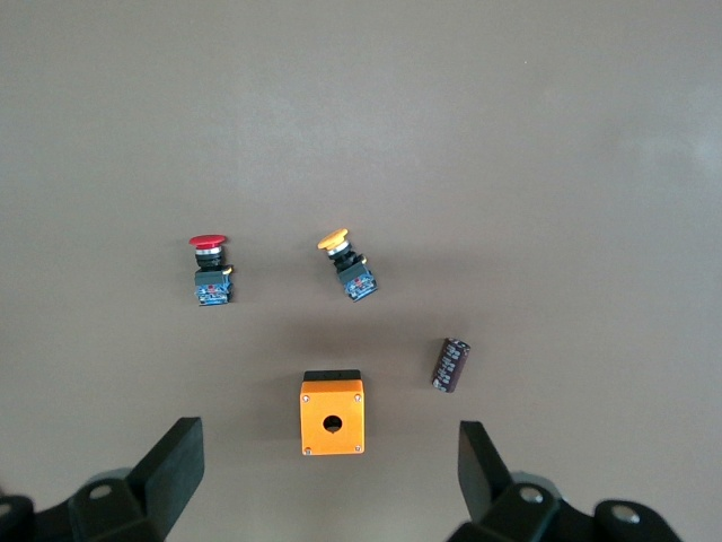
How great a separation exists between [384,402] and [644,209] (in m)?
0.403

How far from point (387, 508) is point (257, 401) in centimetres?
23.4

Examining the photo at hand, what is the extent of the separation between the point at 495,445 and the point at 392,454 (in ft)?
0.460

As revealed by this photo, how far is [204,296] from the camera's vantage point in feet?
1.625

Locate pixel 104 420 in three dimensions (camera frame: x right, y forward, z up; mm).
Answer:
(-326, 543, -186)

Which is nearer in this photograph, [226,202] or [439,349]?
[226,202]

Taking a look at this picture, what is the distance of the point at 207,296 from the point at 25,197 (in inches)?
9.14

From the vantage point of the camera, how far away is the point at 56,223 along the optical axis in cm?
49.4

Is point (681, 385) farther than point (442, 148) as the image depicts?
Yes

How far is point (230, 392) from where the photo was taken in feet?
1.792

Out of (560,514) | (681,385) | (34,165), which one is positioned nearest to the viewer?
(560,514)

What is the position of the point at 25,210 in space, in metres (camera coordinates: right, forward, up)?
(-0.384, 0.490, 0.070)

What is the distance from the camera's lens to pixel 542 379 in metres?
0.568

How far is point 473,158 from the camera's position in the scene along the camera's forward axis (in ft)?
1.666

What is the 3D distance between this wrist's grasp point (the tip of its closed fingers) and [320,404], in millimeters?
342

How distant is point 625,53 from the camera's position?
495mm

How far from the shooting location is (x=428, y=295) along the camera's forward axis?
537 mm

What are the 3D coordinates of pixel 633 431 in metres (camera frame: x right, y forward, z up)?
(0.368, 0.591, -0.217)

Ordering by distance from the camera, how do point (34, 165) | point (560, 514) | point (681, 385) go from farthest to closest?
1. point (681, 385)
2. point (34, 165)
3. point (560, 514)

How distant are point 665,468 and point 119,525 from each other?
730 mm

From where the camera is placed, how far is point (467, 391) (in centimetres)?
56.5

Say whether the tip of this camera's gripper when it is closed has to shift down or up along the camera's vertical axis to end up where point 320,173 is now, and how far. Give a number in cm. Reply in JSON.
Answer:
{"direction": "up", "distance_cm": 17.4}

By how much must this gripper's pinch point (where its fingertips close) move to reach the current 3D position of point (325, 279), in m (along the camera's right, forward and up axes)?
(-0.035, 0.362, 0.052)

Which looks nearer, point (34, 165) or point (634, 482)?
point (34, 165)

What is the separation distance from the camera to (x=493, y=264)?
534 mm

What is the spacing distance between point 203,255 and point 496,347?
0.373m

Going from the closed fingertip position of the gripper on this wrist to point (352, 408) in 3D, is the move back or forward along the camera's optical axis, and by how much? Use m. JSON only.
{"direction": "forward", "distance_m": 0.331}
